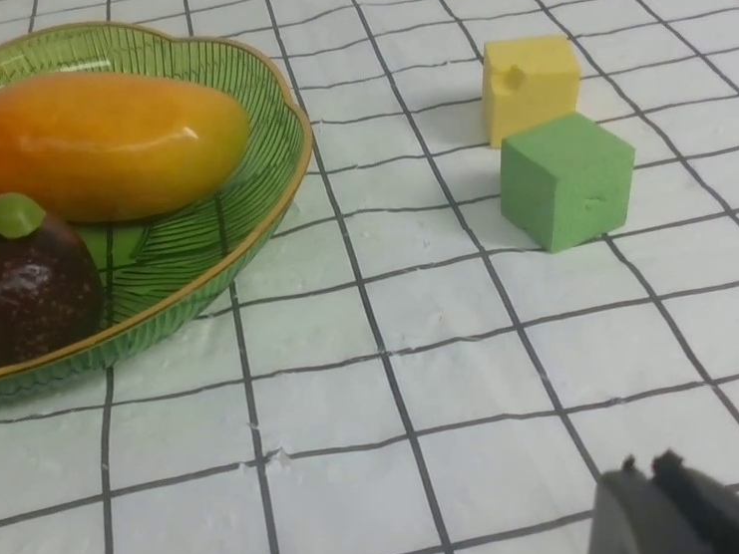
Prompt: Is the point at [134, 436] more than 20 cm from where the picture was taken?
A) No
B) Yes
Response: B

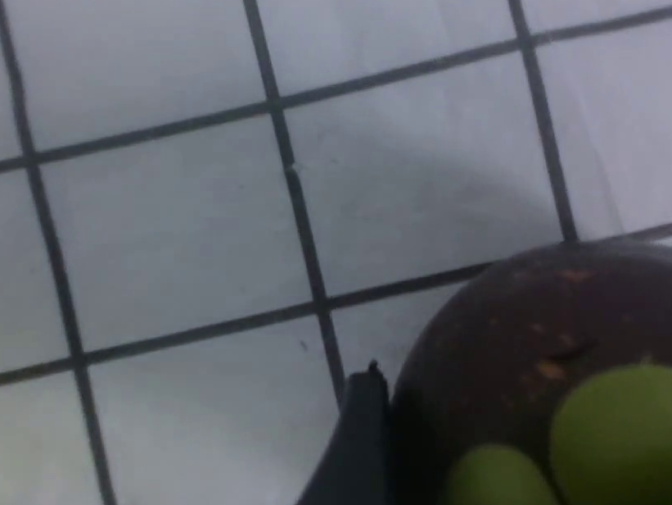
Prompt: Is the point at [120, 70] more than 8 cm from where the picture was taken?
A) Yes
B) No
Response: A

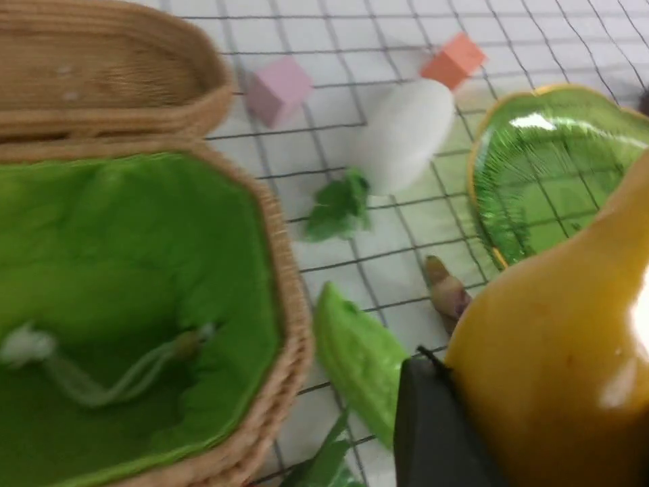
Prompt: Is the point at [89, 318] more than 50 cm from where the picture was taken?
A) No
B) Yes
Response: A

